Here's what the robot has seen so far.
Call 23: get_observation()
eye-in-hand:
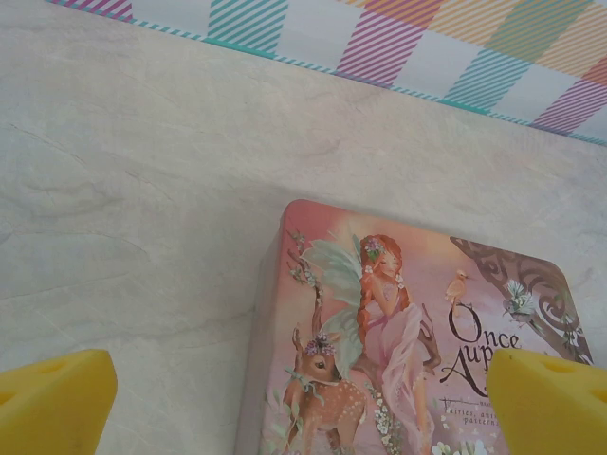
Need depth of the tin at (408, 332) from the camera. The camera sees the tin at (408, 332) at a depth of 0.236 m.
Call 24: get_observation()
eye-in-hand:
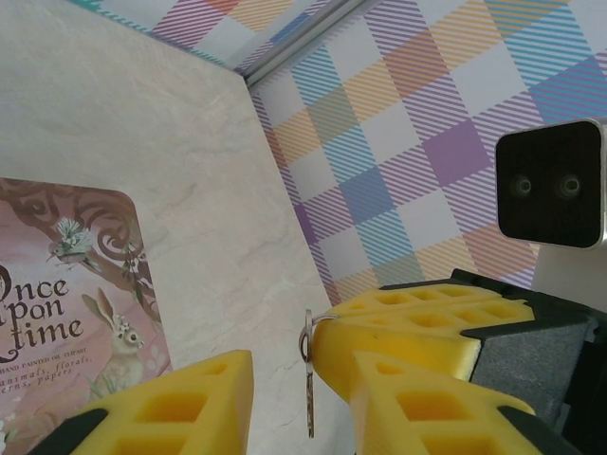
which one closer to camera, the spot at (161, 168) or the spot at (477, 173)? Between the spot at (161, 168) and the spot at (477, 173), the one closer to the camera is the spot at (161, 168).
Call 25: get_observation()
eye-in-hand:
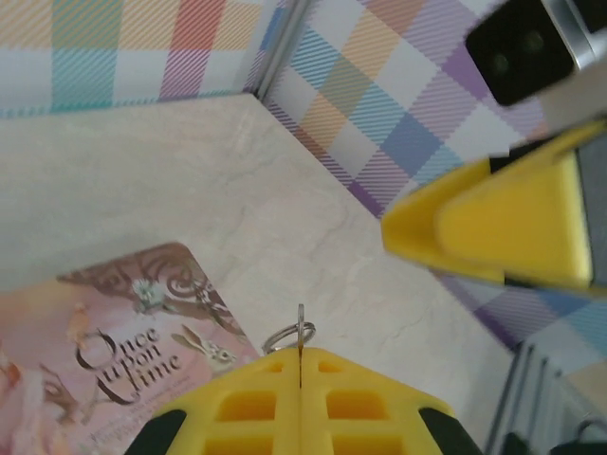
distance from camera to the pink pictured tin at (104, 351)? The pink pictured tin at (104, 351) lies at roughly 0.270 m from the camera.
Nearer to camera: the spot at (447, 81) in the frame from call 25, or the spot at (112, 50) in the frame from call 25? In the depth comparison of the spot at (447, 81) in the frame from call 25 and the spot at (112, 50) in the frame from call 25, the closer one is the spot at (112, 50) in the frame from call 25.
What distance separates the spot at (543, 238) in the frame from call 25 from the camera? Relative to the camera, the spot at (543, 238) in the frame from call 25 sits at a depth of 0.097 m.
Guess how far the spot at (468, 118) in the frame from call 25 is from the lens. The z-distance from the camera to the spot at (468, 118) in the frame from call 25 is 0.618 m.
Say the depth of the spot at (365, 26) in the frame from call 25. The z-distance from the camera to the spot at (365, 26) in the frame from call 25 is 0.667 m.
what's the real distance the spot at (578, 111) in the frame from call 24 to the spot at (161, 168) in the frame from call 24 The 3D distance between the spot at (578, 111) in the frame from call 24 and the spot at (161, 168) in the frame from call 24 comes to 0.603 m.
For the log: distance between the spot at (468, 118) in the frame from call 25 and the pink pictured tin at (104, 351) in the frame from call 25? Going straight from the spot at (468, 118) in the frame from call 25 to the pink pictured tin at (104, 351) in the frame from call 25 covers 0.613 m.
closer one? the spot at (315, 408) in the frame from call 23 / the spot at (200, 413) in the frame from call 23 Of the spot at (315, 408) in the frame from call 23 and the spot at (200, 413) in the frame from call 23, the one in front from the camera's view is the spot at (315, 408) in the frame from call 23.
